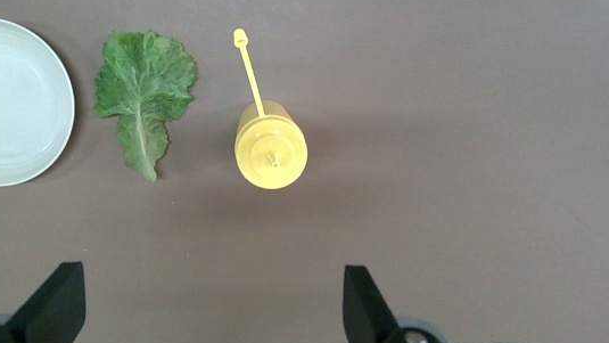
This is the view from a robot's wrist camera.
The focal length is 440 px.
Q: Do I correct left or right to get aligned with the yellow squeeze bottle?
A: Right
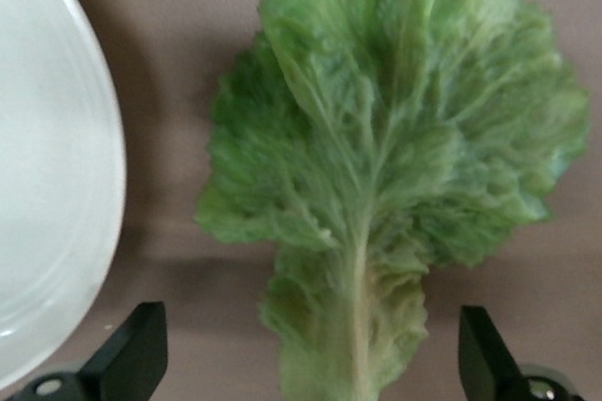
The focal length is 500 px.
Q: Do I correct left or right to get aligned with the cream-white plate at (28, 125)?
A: Left
